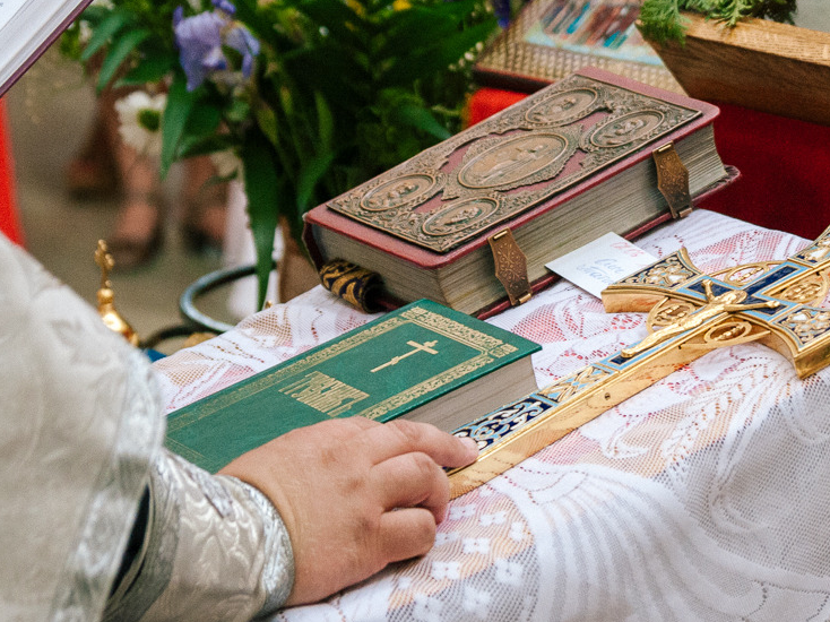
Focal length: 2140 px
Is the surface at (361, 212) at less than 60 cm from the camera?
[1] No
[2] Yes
1
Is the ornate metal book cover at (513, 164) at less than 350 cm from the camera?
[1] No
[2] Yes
2
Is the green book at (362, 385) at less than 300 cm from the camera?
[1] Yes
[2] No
1
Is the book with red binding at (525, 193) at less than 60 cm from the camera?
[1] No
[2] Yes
1
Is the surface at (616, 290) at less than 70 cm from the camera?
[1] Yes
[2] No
2
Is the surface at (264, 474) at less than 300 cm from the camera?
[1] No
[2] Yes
2
